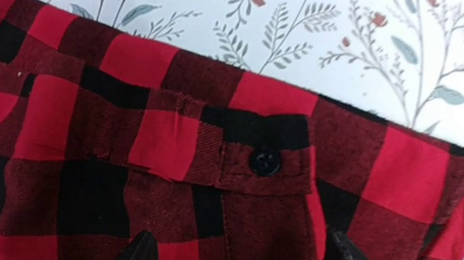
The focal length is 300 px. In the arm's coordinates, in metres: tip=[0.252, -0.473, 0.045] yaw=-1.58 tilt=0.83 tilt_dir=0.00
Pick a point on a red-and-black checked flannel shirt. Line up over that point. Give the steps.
Red-and-black checked flannel shirt: at (106, 134)
Spot straight below the gripper: (241, 239)
Error right in the picture ≈ -0.066 m
Error up in the picture ≈ 0.046 m
Picture right, in the arm's axes = (cos(yaw), sin(yaw)) = (cos(-1.58), sin(-1.58)) = (-0.009, -1.000)
Picture up, in the arm's axes = (-sin(yaw), cos(yaw)) = (1.000, -0.009)
Move = error right × picture right + error up × picture up = -0.066 × (-0.009, -1.000) + 0.046 × (1.000, -0.009) = (0.047, 0.066) m
Target = tip + move = (0.252, -0.473) + (0.047, 0.066) = (0.299, -0.407) m
Length of the move = √(0.047² + 0.066²) = 0.081 m
Already lined up (within 0.02 m)? 0.081 ≥ 0.02, so no
